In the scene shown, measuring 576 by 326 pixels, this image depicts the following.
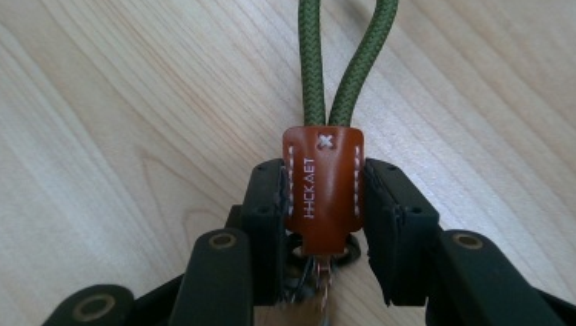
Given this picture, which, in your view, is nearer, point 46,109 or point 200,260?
point 200,260

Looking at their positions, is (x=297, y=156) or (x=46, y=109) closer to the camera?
(x=297, y=156)

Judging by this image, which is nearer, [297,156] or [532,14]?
[297,156]

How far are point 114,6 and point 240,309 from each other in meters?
0.14

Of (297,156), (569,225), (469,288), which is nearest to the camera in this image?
(469,288)

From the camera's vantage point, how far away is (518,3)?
13.0cm

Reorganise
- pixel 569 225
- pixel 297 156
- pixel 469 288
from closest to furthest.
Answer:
pixel 469 288
pixel 297 156
pixel 569 225

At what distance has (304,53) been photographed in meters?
0.09

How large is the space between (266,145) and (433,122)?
6.6 cm

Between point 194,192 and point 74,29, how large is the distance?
84 mm

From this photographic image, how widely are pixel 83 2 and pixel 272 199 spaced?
12.6 centimetres

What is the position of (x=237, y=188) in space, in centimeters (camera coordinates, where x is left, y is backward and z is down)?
(2.0, -13.0, 1.0)

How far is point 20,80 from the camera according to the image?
13.8cm

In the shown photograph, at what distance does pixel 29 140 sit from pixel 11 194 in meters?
0.02

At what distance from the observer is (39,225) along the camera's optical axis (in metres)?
0.13

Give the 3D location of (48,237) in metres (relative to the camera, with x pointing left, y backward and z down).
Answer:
(0.094, -0.132, 0.029)

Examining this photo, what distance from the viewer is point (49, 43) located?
13.8 centimetres

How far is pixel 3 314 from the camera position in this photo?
0.13m

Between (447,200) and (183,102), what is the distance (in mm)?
110

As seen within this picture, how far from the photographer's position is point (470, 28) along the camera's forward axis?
13.0 cm

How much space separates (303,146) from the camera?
0.09 meters

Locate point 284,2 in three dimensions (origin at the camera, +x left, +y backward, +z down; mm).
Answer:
(1, -135, -65)

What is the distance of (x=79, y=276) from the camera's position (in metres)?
0.13
